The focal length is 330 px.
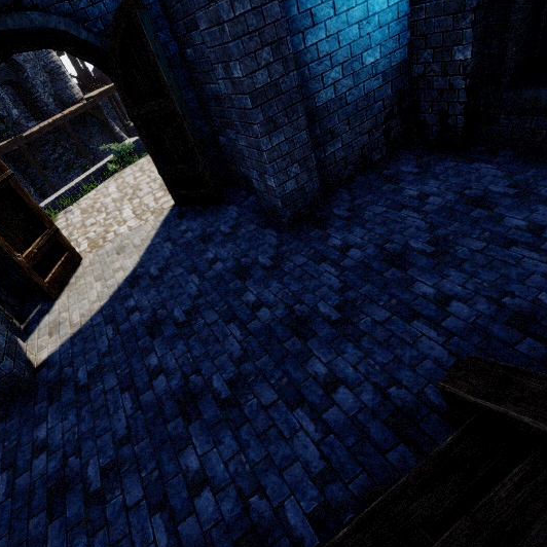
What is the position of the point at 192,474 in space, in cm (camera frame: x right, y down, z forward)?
(-73, 182, 285)

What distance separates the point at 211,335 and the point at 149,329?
1.06 metres

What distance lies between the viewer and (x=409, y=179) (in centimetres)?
559

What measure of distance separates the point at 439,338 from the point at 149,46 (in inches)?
227

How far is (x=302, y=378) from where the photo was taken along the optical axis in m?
3.30

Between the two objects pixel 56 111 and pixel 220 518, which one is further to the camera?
pixel 56 111

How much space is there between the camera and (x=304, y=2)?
14.6ft

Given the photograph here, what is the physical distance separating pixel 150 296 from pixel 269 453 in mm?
3277

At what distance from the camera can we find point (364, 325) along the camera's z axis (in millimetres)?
3602

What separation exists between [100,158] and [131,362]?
28.2 meters

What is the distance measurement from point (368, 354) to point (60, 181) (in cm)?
2705

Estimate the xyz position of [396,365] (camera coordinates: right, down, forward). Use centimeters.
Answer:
(115, 87, 315)

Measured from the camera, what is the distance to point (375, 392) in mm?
3003

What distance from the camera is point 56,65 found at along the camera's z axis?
24546mm

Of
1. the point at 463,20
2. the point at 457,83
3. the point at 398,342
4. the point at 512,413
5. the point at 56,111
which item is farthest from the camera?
the point at 56,111

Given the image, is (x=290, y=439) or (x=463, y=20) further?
(x=463, y=20)

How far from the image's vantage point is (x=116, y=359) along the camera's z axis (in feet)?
14.0

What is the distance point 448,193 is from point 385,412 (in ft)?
11.6

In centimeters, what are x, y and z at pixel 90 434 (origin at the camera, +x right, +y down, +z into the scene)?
(-204, 180, 346)

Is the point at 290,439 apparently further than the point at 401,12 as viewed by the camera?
No

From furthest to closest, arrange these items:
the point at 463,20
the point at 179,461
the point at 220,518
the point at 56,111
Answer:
1. the point at 56,111
2. the point at 463,20
3. the point at 179,461
4. the point at 220,518

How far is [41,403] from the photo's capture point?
402 centimetres

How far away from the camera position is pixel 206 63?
214 inches
